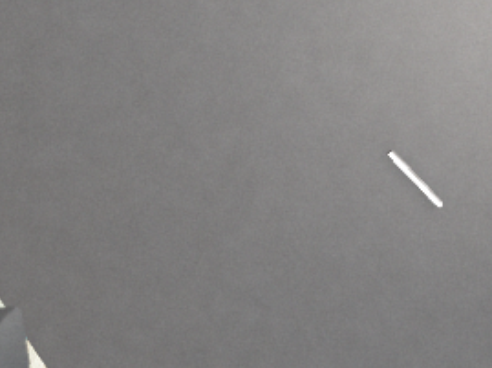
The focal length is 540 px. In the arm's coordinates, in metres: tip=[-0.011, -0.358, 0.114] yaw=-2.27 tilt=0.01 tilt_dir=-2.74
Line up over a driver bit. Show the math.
Driver bit: at (414, 178)
Where the gripper would land: (303, 89)
Error right in the image ≈ 0.065 m
Error up in the image ≈ -0.052 m
Image right, in the arm's axes = (cos(yaw), sin(yaw)) = (cos(-2.27), sin(-2.27)) = (-0.644, -0.765)
Image up, in the arm's axes = (-sin(yaw), cos(yaw)) = (0.765, -0.644)
Move = error right · image right + error up · image up = 0.065 · (-0.644, -0.765) + (-0.052) · (0.765, -0.644) = (-0.082, -0.016) m
New position = tip + move = (-0.011, -0.358) + (-0.082, -0.016) = (-0.093, -0.374) m
Length of the move = √((-0.082)² + (-0.016)²) = 0.084 m
Lined up already (within 0.02 m)? 0.084 ≥ 0.02, so no
